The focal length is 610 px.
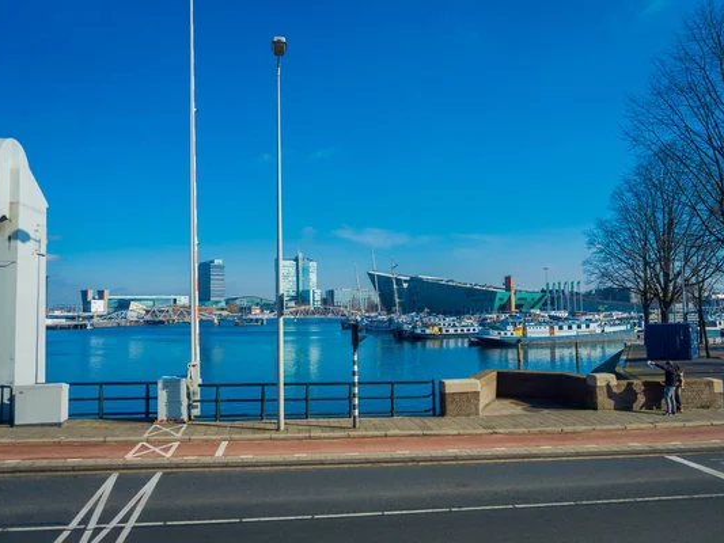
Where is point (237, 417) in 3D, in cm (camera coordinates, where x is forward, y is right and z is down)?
(1723, -354, 415)

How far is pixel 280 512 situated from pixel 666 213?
106 feet

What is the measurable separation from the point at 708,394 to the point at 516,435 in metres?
7.34

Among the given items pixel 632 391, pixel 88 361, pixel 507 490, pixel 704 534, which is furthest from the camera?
pixel 88 361

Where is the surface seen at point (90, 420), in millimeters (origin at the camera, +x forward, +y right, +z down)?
(16707, -7440, 4077)

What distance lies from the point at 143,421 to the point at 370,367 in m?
49.0

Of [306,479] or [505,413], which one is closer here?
[306,479]

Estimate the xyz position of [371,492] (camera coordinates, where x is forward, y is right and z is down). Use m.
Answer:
(10.22, 0.16, 3.73)

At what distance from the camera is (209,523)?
337 inches

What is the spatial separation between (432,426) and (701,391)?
351 inches

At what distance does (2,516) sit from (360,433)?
7.90 m

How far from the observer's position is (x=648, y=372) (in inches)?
1260

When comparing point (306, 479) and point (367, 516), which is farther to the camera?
point (306, 479)

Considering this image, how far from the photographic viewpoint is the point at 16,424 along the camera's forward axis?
15.1 meters

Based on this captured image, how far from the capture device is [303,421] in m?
16.6

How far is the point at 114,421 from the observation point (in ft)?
53.8

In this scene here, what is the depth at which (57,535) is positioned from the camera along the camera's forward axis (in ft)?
26.3

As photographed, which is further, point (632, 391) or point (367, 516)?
point (632, 391)

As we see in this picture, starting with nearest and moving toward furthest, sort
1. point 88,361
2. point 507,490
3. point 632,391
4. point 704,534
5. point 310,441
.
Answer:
point 704,534, point 507,490, point 310,441, point 632,391, point 88,361

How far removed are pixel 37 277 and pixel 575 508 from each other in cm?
1527

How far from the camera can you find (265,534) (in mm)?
8101

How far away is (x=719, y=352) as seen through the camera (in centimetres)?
4746

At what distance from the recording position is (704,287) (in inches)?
1838
